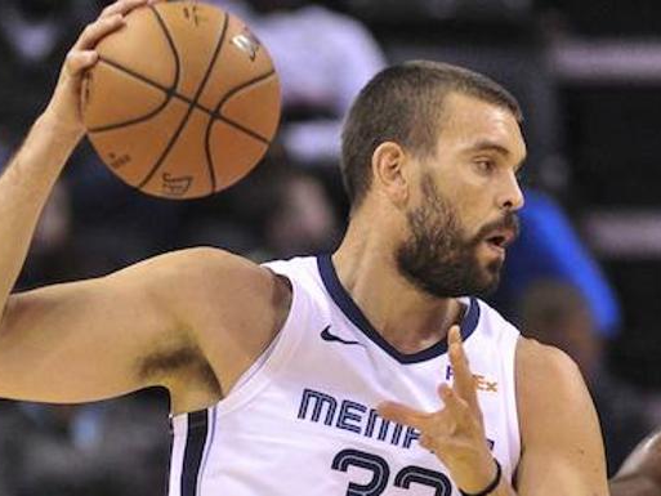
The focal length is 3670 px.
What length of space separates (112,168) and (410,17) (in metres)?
11.6

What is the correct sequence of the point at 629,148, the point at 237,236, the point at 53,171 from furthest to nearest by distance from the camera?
the point at 629,148 → the point at 237,236 → the point at 53,171

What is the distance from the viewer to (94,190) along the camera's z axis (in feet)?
58.1

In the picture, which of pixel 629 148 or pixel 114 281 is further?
pixel 629 148

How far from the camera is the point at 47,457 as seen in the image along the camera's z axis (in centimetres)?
1549

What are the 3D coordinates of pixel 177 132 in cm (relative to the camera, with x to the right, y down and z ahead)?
(-38, -29, 921)

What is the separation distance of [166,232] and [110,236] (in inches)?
13.7

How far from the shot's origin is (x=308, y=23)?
19.2 meters

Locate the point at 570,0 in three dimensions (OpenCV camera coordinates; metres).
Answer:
(1.43, -1.47, 21.85)

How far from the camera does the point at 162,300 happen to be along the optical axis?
29.3 feet

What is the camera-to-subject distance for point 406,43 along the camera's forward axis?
813 inches

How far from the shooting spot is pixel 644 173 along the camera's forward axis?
68.4 ft

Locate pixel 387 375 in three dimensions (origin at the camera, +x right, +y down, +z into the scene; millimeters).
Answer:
(140, 315, 9078)

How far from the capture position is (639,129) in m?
21.2

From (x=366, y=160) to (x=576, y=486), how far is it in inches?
47.4

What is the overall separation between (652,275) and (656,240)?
0.82ft

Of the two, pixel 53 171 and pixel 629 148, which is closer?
pixel 53 171

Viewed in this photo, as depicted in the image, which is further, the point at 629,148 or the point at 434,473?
the point at 629,148

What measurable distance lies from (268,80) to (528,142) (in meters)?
9.59

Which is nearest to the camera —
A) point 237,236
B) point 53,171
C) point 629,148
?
point 53,171

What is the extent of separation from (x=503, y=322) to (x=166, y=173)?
1027 millimetres

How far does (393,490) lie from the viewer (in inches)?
348

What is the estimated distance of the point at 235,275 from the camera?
29.8 feet
